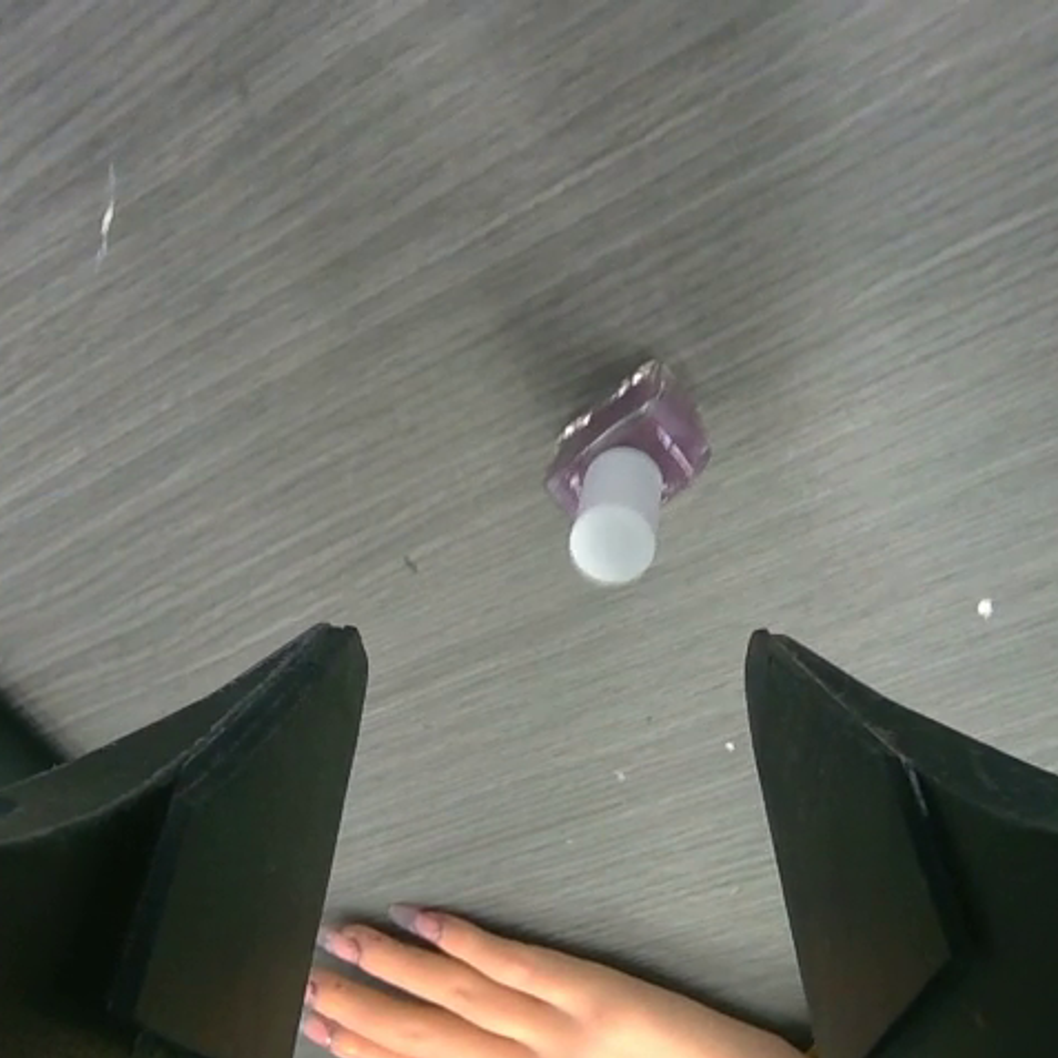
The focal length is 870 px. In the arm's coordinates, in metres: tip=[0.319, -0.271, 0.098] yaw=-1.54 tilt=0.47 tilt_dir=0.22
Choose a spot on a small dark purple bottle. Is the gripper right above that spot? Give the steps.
Small dark purple bottle: pixel (631, 453)
Going straight down, the gripper lands at: (585, 481)
Error right in the picture: about 0.012 m
Error up in the picture: about 0.022 m
Picture right, in the arm's axes = (cos(yaw), sin(yaw)) = (cos(-1.54), sin(-1.54)) = (0.031, -1.000)
Picture up, in the arm's axes = (-sin(yaw), cos(yaw)) = (1.000, 0.031)
Move = error right * picture right + error up * picture up = 0.012 * (0.031, -1.000) + 0.022 * (1.000, 0.031) = (0.022, -0.011) m
Target = tip + move = (0.319, -0.271) + (0.022, -0.011) = (0.341, -0.282) m
Length of the move = sqrt(0.022^2 + (-0.011)^2) = 0.025 m
Lined up (within 0.02 m)? 0.025 >= 0.02, so no
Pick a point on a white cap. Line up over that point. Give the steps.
White cap: pixel (617, 526)
Going straight down, the gripper lands at: (585, 481)
Error right in the picture: about 0.011 m
Error up in the picture: about 0.017 m, ignoring height (the point only appears below the landing spot because of the viewpoint)
Picture right, in the arm's axes = (cos(yaw), sin(yaw)) = (cos(-1.54), sin(-1.54)) = (0.031, -1.000)
Picture up, in the arm's axes = (-sin(yaw), cos(yaw)) = (1.000, 0.031)
Move = error right * picture right + error up * picture up = 0.011 * (0.031, -1.000) + 0.017 * (1.000, 0.031) = (0.017, -0.010) m
Target = tip + move = (0.319, -0.271) + (0.017, -0.010) = (0.336, -0.281) m
Length of the move = sqrt(0.017^2 + (-0.010)^2) = 0.01972 m
Lined up before the move (within 0.02 m)? 0.01972 < 0.02, so yes
